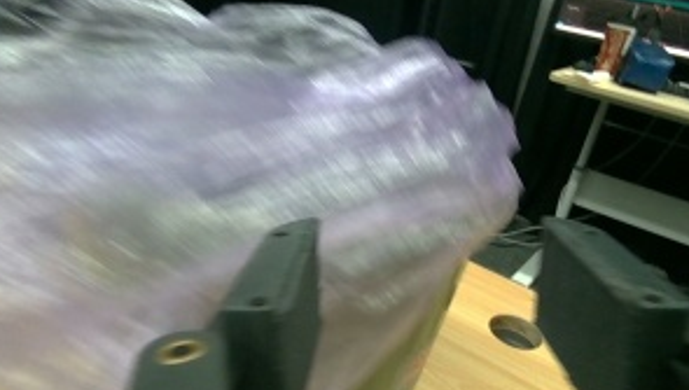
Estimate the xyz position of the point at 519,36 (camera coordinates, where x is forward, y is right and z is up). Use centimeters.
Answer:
(204.7, 71.6, 64.8)

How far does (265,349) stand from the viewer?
0.071 meters

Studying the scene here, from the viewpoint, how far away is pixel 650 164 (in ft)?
5.961

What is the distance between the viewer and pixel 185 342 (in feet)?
0.223

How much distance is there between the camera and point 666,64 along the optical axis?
1.373 meters

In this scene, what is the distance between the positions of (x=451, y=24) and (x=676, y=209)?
105.4cm

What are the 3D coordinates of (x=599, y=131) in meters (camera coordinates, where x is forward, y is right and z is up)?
(1.875, 0.971, 0.241)

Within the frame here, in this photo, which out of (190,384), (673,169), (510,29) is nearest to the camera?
(190,384)

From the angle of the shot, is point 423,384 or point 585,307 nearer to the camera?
point 585,307

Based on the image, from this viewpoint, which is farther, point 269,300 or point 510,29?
point 510,29

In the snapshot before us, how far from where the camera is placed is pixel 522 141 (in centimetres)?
210.7

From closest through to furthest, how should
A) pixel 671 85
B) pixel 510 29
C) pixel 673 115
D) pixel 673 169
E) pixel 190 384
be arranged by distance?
1. pixel 190 384
2. pixel 673 115
3. pixel 671 85
4. pixel 673 169
5. pixel 510 29

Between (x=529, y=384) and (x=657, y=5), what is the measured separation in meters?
1.678

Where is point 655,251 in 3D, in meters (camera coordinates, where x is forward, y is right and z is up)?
(1.966, 1.268, -0.228)

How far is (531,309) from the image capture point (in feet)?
1.596

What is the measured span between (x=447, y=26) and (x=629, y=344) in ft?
5.462

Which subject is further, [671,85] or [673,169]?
[673,169]

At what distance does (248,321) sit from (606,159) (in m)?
2.094

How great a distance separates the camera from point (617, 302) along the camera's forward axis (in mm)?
69

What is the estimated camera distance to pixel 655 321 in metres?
0.065

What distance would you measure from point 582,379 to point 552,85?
2115 mm

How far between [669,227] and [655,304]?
2043 mm

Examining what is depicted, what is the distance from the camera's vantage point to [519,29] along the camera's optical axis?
2.040 metres
